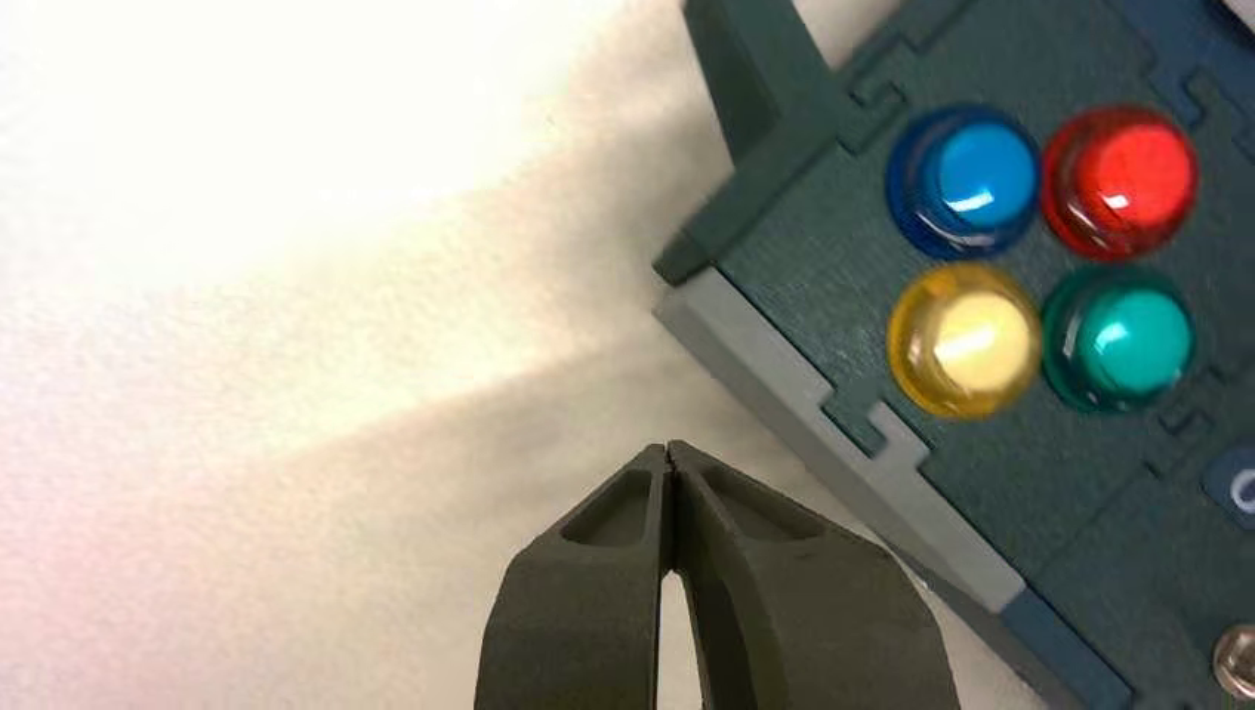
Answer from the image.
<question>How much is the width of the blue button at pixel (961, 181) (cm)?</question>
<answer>3.0 centimetres.</answer>
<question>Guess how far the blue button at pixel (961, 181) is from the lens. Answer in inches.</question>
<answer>5.2 inches.</answer>
